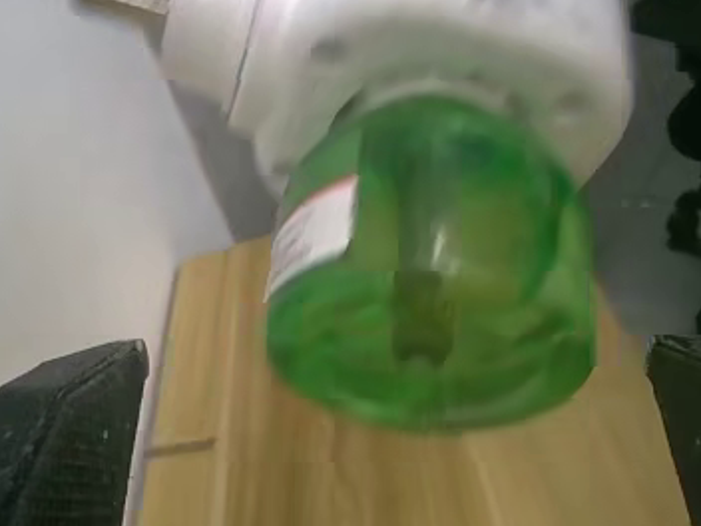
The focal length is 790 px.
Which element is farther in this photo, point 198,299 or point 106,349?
point 198,299

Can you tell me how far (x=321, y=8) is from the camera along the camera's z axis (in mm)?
104

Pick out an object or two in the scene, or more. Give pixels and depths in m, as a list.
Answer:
- bottle (425, 254): 0.095 m

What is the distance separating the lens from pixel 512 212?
10.1 cm

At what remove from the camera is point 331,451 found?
0.438 meters

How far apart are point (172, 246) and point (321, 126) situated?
567 mm

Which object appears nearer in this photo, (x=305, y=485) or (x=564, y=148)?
(x=564, y=148)

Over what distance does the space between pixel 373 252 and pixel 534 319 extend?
0.074 feet

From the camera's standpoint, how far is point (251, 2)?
0.365 feet

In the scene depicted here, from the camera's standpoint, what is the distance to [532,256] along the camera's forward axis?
0.100 meters

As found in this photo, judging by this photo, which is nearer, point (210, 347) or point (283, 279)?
point (283, 279)

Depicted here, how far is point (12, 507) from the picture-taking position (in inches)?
2.48

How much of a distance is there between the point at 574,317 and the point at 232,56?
0.060m

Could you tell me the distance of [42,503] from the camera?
0.220ft

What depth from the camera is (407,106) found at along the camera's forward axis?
109mm

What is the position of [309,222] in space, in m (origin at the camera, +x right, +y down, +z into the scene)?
(-0.006, -0.005, 0.103)

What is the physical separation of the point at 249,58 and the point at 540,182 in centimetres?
4.4

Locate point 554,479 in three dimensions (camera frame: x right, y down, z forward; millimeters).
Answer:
(99, 105, 378)
